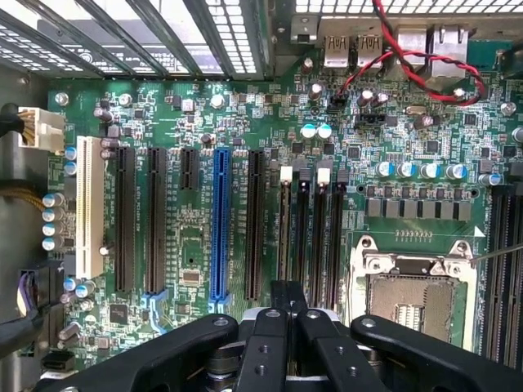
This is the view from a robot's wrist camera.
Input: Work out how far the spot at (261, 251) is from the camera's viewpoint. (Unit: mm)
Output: The spot at (261, 251) sits about 197 mm away.
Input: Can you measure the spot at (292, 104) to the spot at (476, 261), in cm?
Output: It comes to 14.2 cm.
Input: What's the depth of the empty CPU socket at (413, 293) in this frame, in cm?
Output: The camera is 19.2 cm from the empty CPU socket at (413, 293).
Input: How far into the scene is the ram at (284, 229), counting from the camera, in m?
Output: Around 0.190 m.
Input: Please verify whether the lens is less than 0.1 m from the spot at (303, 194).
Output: no
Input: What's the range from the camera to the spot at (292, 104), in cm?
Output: Looks like 19.4 cm.
